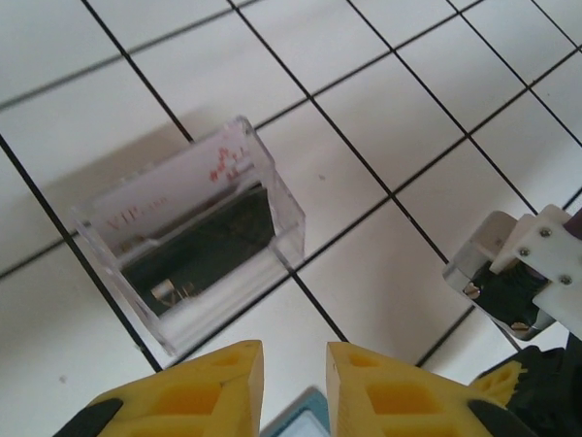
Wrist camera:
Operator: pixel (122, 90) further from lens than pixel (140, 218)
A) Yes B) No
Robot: A
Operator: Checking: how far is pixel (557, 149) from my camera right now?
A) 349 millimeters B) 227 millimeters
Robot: A
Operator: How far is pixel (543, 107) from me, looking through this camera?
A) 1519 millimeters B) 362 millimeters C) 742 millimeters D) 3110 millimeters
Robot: B
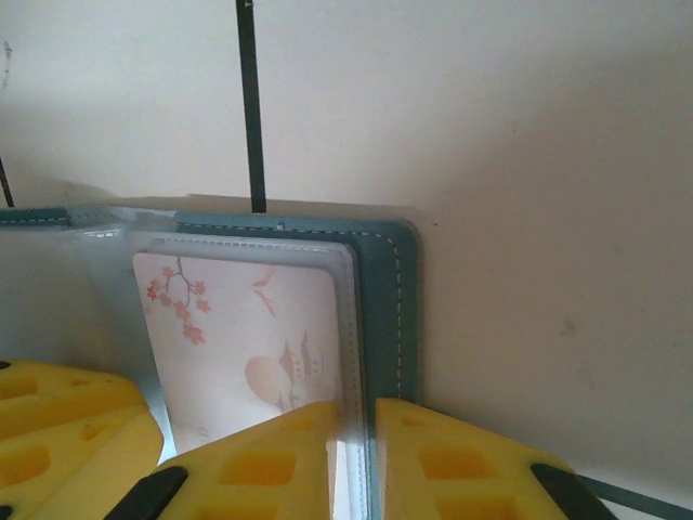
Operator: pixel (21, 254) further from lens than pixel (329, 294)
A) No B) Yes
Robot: B
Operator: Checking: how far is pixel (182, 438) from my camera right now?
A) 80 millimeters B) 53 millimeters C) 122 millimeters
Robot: C
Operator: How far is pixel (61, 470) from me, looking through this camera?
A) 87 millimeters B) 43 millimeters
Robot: A
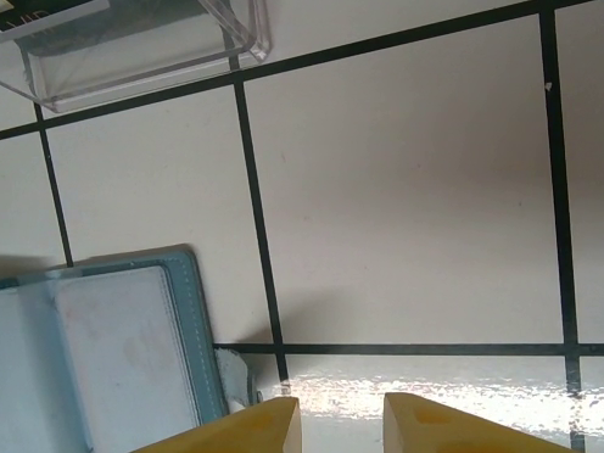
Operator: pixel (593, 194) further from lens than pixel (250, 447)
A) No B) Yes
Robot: B
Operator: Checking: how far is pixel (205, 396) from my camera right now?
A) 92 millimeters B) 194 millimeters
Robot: B
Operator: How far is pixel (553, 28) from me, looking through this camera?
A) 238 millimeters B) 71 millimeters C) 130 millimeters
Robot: C
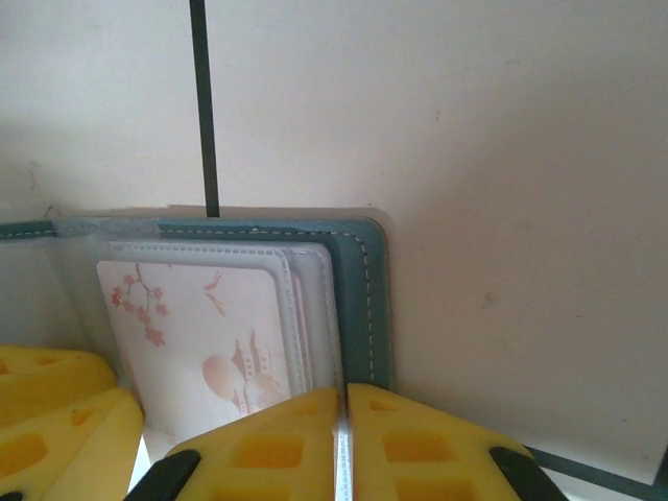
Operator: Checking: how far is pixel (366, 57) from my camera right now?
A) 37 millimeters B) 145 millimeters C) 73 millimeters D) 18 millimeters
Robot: C
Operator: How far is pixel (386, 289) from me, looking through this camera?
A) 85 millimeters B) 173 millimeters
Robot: A
